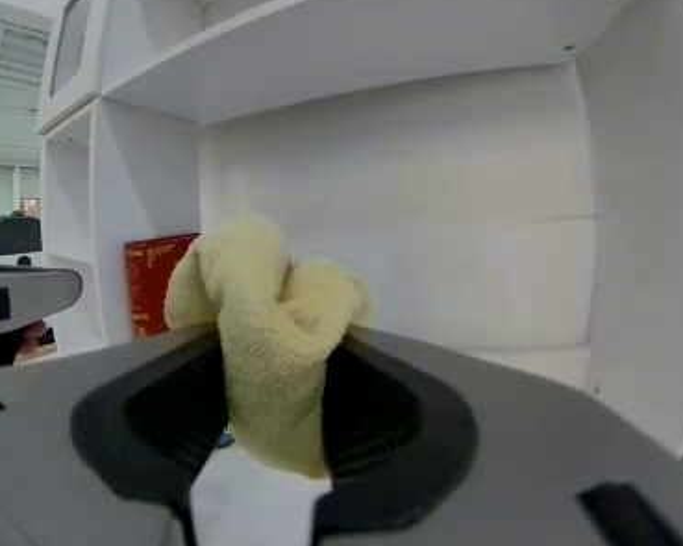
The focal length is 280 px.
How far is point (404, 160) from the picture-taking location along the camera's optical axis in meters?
0.42

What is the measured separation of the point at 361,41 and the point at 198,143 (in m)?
0.44

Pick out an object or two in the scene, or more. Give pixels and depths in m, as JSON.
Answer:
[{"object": "cloth", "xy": [263, 341], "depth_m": 0.082}]

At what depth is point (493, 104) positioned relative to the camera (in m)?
0.36

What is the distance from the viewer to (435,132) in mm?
395

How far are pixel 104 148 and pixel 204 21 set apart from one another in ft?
1.37

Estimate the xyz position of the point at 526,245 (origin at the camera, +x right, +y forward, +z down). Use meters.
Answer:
(0.282, 0.406, -0.028)

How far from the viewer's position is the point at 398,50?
272 mm

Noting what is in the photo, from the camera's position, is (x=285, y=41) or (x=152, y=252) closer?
(x=285, y=41)

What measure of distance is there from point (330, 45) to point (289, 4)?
0.285ft

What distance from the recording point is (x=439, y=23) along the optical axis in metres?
0.22

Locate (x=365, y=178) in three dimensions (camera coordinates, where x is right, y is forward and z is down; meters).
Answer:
(0.043, 0.445, -0.152)

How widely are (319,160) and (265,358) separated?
43.5 centimetres

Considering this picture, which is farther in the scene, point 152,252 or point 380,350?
point 152,252

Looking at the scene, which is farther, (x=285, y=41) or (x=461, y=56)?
(x=461, y=56)

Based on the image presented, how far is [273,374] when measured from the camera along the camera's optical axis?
8.5 centimetres

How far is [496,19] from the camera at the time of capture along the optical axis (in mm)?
206

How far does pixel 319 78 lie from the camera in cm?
33.1
